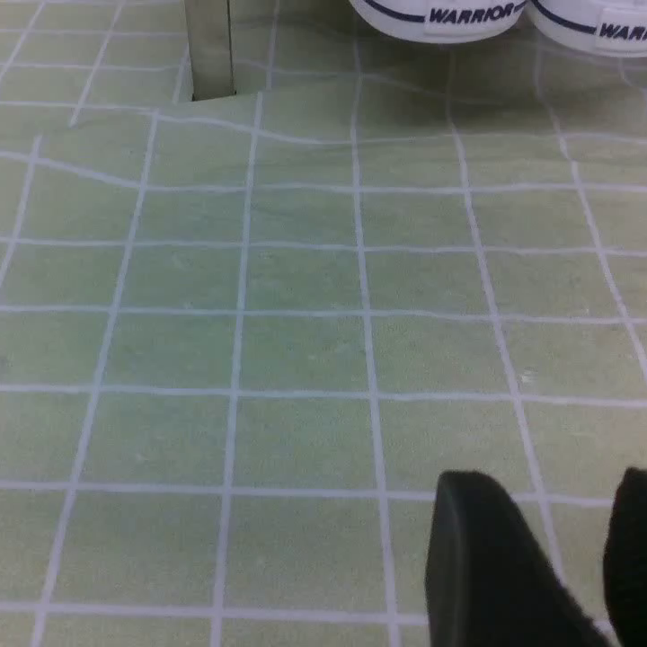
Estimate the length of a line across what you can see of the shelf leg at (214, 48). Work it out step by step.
Real span: about 2.1 cm
Edges: (188, 50), (233, 47)
Span in pixels = sqrt((233 - 188)^2 + (50 - 47)^2) = 45 px
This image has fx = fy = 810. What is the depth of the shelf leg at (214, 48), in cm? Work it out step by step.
Depth = focal length * real span / span in pixels = 810 * 2.1 / 45 = 37.8 cm
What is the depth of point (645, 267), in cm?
32.0
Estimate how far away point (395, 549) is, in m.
0.237
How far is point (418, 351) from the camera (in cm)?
29.1
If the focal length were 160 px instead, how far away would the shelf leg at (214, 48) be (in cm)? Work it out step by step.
Depth = focal length * real span / span in pixels = 160 * 2.1 / 45 = 7.5 cm
